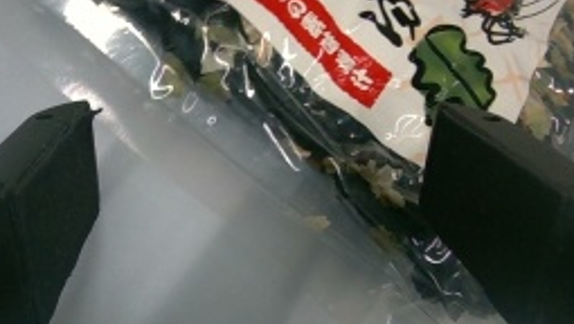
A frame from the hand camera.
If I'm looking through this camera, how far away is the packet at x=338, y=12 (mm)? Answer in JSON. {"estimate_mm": 124}
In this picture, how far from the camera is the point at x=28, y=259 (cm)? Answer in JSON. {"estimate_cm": 6.6}
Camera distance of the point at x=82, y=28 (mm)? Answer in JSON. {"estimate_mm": 99}
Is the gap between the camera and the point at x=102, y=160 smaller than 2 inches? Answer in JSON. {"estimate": false}
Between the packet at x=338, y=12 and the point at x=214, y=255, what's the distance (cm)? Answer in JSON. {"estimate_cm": 6.7}
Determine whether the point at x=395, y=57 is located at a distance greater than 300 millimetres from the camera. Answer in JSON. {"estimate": false}
